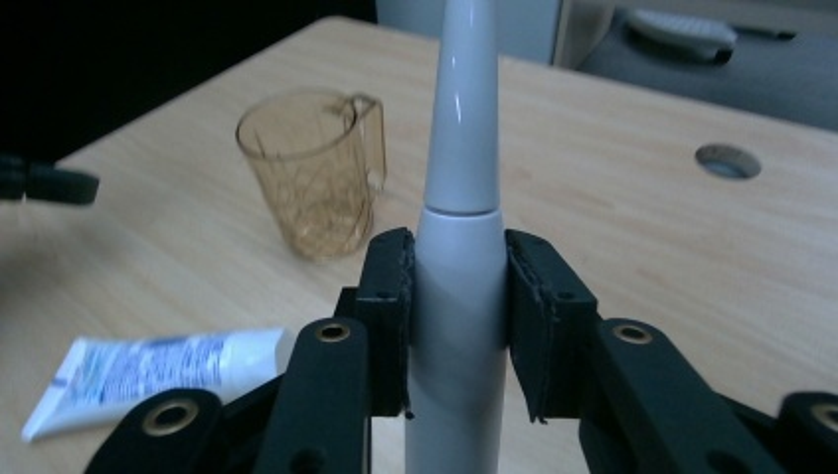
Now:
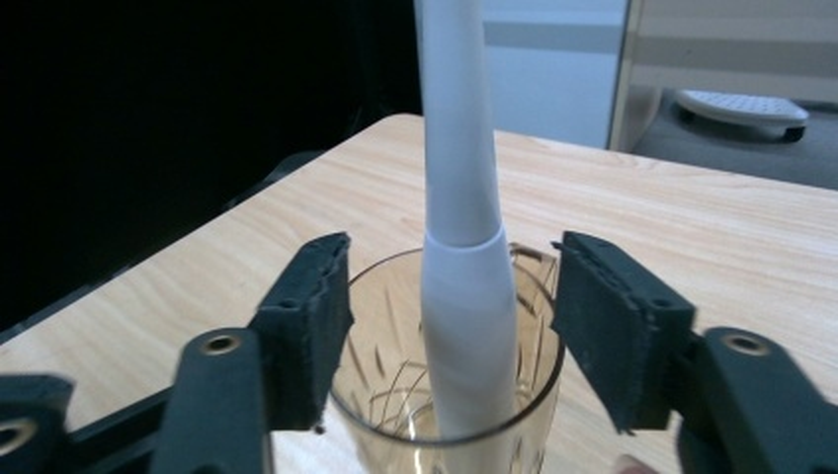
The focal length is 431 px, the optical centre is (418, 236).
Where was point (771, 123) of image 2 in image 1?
[705, 45]
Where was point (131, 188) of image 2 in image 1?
[94, 88]
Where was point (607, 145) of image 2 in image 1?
[551, 60]
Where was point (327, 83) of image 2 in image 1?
out of view
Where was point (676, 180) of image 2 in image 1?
[528, 76]
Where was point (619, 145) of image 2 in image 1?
[563, 60]
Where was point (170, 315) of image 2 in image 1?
[153, 161]
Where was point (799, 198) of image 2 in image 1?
[601, 90]
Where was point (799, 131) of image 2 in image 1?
[728, 54]
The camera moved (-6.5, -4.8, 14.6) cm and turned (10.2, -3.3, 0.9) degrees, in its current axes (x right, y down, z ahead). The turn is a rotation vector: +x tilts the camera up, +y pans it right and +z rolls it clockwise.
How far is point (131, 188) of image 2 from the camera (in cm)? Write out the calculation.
In image 1: (94, 88)
Lens distortion: small
Without the rotation = (94, 88) rotated by (-10.2, 3.3, -0.9) degrees = (142, 178)
Parallax in x = 142 − 131 = 11 px
Pixels from centre = 142 − 418 = -276 px
Depth = (focal length × move right − pixels from centre × move ahead) / parallax = (431 × (-6.5) − (-276) × 14.6) / 11 = (-2801.5 − (-4029.6)) / 11 = 1228.1 / 11 = 111.6 cm
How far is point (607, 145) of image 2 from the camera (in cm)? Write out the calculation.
In image 1: (551, 60)
Lens distortion: small
Without the rotation = (551, 60) rotated by (-10.2, 3.3, -0.9) degrees = (569, 140)
Parallax in x = 569 − 607 = -38 px
Pixels from centre = 569 − 418 = 151 px
Depth = (focal length × move right − pixels from centre × move ahead) / parallax = (431 × (-6.5) − 151 × 14.6) / (-38) = (-2801.5 − 2204.6) / (-38) = -5006.1 / (-38) = 131.7 cm
